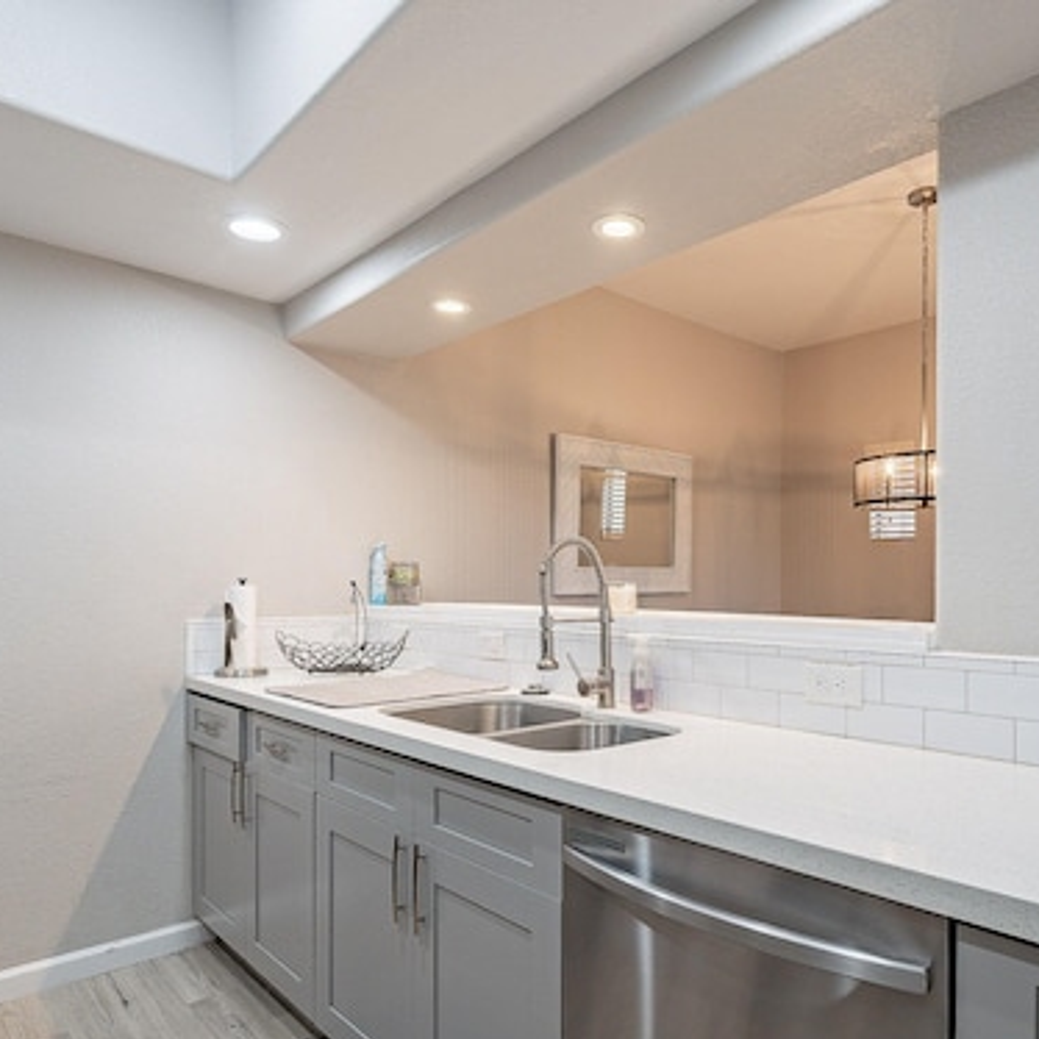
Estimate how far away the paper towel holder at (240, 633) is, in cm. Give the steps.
Opposite edges: (235, 579), (245, 676)
Real span ≈ 34.4 cm
Apparent span = sqrt((245 - 235)^2 + (676 - 579)^2) = 98 px
Focal length ≈ 800 px
Depth = focal length * real span / apparent span = 800 * 34.4 / 98 = 280.8 cm
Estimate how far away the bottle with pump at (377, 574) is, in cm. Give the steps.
Opposite edges: (378, 543), (377, 606)
Real span ≈ 25.5 cm
Apparent span = sqrt((378 - 377)^2 + (606 - 543)^2) = 63 px
Depth = focal length * real span / apparent span = 800 * 25.5 / 63 = 323.8 cm
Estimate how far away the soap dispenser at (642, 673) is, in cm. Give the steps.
Opposite edges: (642, 635), (642, 713)
Real span ≈ 20.2 cm
Apparent span = 713 - 635 = 78 px
Depth = focal length * real span / apparent span = 800 * 20.2 / 78 = 207.2 cm
